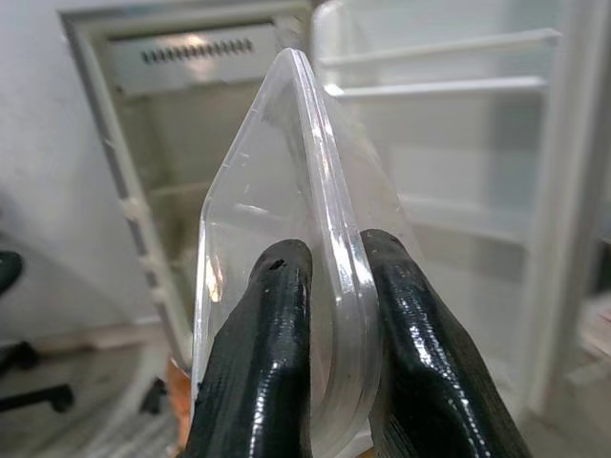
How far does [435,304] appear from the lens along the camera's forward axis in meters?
0.06

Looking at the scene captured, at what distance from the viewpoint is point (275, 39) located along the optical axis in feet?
2.27

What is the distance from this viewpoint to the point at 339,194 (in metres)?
0.09

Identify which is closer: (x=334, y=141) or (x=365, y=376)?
(x=365, y=376)

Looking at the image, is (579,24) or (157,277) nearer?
(579,24)

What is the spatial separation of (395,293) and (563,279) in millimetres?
546

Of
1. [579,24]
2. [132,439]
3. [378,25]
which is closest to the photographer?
[579,24]

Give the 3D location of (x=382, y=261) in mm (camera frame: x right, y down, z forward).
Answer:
(14, 7, 73)

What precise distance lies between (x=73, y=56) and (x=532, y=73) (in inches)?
26.59

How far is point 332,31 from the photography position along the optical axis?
0.58 metres

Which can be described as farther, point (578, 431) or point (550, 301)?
point (578, 431)

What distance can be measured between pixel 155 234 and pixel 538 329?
2.254 feet

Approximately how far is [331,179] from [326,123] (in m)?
0.02

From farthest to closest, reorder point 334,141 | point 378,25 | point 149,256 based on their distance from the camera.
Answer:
point 149,256 > point 378,25 > point 334,141

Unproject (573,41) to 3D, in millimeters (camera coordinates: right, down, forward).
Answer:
(297, -202, 434)

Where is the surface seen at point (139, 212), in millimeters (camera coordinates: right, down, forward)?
(-317, -21, 740)

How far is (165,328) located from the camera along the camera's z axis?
0.85 m

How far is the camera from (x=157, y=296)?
816 mm

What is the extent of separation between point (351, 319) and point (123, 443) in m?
1.19

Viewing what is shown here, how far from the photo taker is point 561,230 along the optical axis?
0.49 meters

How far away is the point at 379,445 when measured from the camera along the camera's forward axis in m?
0.07

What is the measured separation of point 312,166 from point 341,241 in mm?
25

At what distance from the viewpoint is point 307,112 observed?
0.11m
